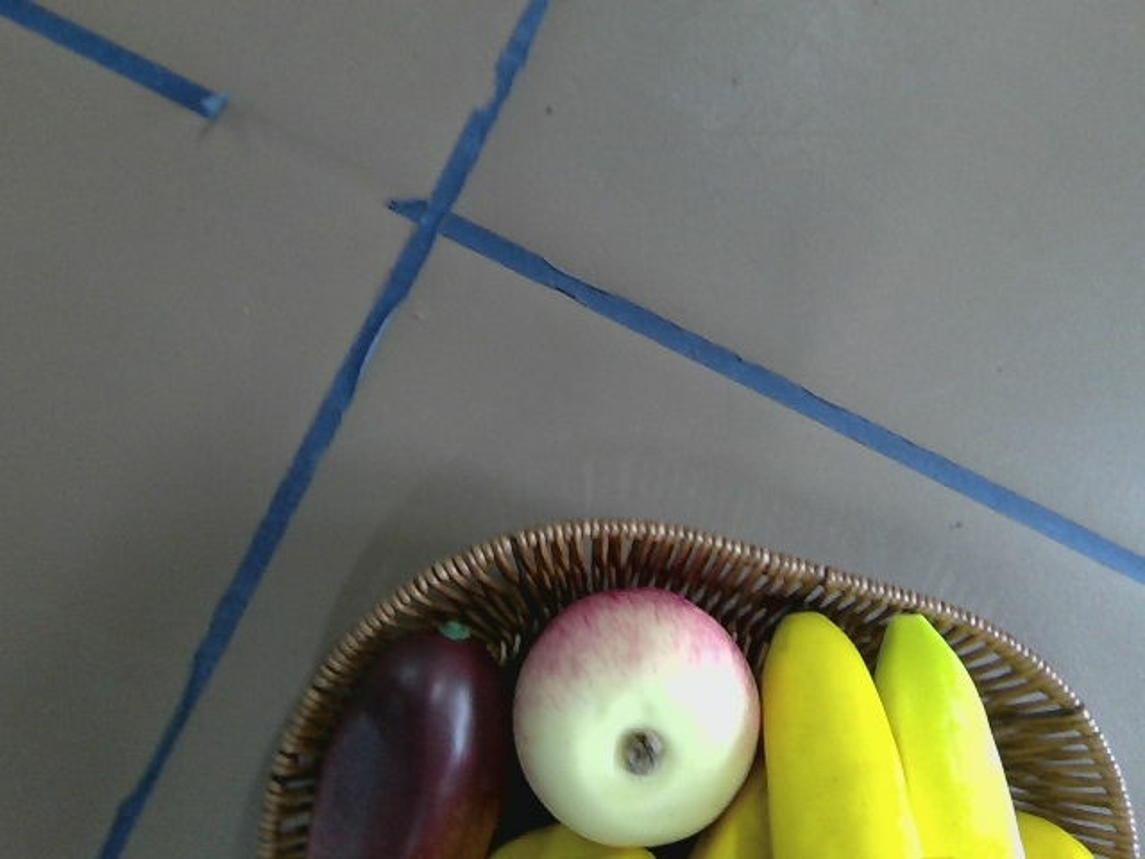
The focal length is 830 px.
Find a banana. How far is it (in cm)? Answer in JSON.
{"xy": [952, 765], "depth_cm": 24.8}
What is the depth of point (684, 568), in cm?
29.3
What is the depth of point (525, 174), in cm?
32.0
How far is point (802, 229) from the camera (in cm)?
32.7
